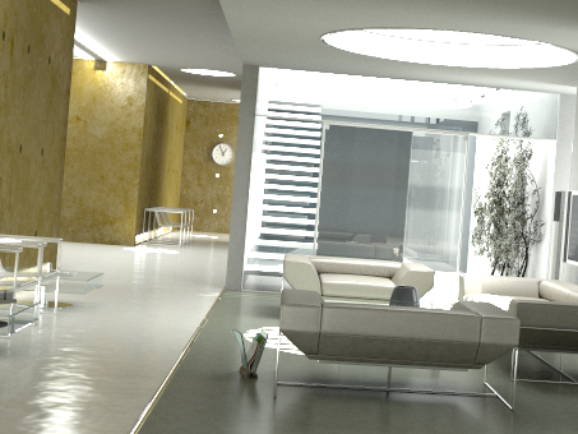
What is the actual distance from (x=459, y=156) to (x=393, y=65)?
6.07 feet

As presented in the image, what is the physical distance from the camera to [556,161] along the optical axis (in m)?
13.7

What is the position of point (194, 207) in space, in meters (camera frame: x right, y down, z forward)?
(-2.33, -0.25, 28.83)

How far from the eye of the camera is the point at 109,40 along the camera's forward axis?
57.8ft

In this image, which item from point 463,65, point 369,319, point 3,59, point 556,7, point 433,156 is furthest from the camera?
point 433,156

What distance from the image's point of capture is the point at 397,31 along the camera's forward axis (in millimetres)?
11625

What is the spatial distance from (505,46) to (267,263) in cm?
405

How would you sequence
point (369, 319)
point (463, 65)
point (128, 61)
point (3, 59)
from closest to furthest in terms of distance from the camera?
point (369, 319)
point (3, 59)
point (463, 65)
point (128, 61)

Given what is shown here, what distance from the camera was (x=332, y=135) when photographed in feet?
44.9

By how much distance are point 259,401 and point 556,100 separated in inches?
321

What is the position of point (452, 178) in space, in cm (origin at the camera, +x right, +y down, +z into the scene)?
(199, -47, 1368)

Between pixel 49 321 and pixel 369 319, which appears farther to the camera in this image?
pixel 49 321

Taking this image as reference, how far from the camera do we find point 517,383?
799 cm

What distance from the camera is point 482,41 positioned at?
38.4 feet

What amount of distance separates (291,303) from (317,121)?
7.01 m

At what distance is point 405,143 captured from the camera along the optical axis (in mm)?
13672

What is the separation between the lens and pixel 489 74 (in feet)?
40.7

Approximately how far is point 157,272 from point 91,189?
5.75m

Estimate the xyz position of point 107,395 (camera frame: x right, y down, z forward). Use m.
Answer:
(-1.03, 1.02, 6.71)

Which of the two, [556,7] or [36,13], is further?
[36,13]

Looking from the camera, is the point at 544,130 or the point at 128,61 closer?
the point at 544,130

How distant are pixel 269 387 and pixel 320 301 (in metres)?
0.64

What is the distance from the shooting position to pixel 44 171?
12.9 metres
